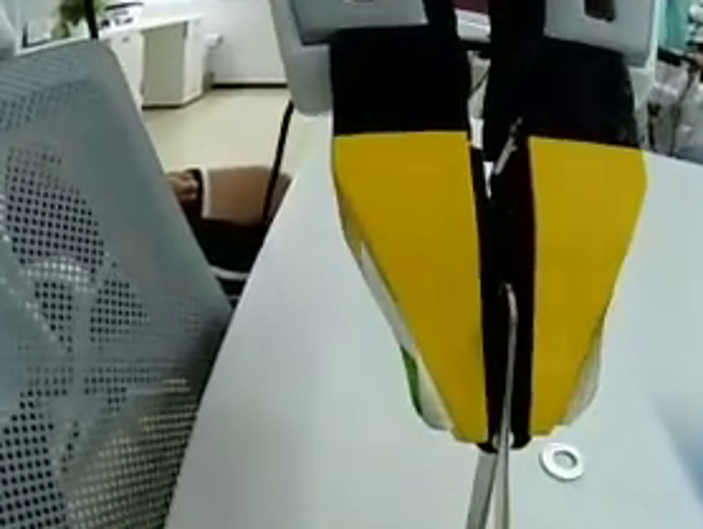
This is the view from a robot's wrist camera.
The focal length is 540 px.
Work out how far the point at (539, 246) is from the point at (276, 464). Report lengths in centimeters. Roughly 15.1 centimeters
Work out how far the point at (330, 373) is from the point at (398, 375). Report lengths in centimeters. Roughly 3.1 centimeters
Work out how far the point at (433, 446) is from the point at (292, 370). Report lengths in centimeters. Roughly 7.5 centimeters
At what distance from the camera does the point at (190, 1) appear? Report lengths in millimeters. Roughly 4165 millimeters
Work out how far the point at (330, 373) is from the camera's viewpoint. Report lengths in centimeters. Roughly 23.8 centimeters
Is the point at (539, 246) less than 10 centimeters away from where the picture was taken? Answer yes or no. Yes
